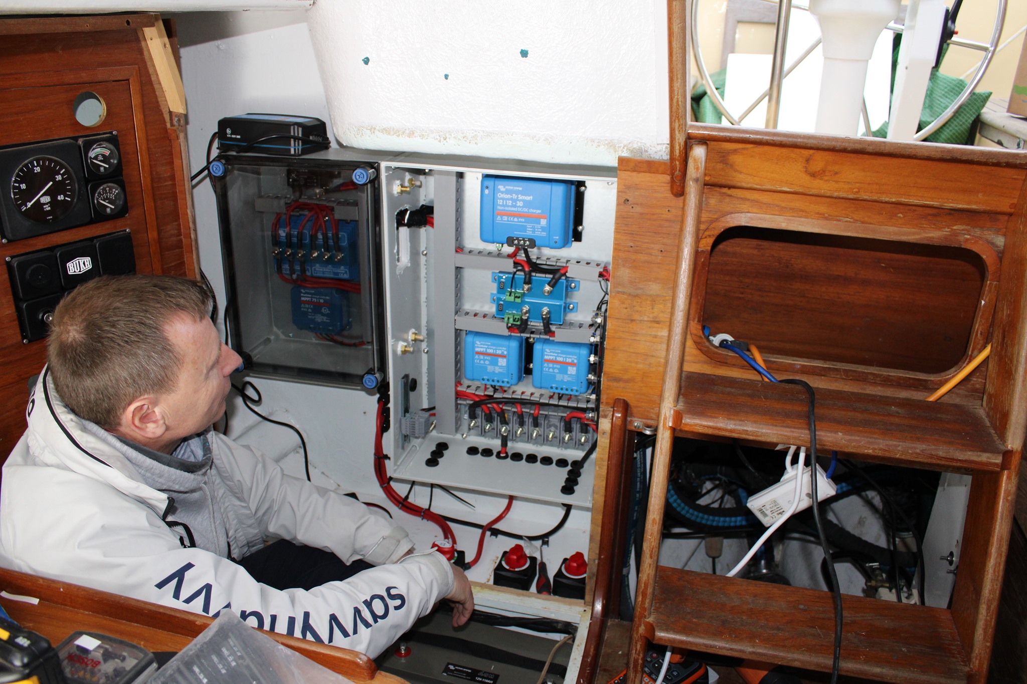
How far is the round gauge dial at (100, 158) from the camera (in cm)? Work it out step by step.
Endpoints: (102, 141), (102, 176)
Physical span ≈ 8.4 cm
Span in the image = 176 − 141 = 35 px
Focal length ≈ 700 px
Depth = focal length × physical span / span in the image = 700 × 8.4 / 35 = 168.0 cm
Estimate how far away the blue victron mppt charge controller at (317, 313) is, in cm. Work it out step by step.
Endpoints: (291, 309), (349, 309)
Physical span ≈ 18.9 cm
Span in the image = 349 − 291 = 58 px
Depth = focal length × physical span / span in the image = 700 × 18.9 / 58 = 228.1 cm
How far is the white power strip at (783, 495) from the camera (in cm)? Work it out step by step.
Endpoints: (751, 511), (825, 474)
Physical span ≈ 15.4 cm
Span in the image = √((825 − 751)² + (511 − 474)²) = 83 px
Depth = focal length × physical span / span in the image = 700 × 15.4 / 83 = 129.9 cm
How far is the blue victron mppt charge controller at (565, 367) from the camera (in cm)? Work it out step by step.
Endpoints: (532, 367), (589, 367)
Physical span ≈ 17.5 cm
Span in the image = 589 − 532 = 57 px
Depth = focal length × physical span / span in the image = 700 × 17.5 / 57 = 214.9 cm
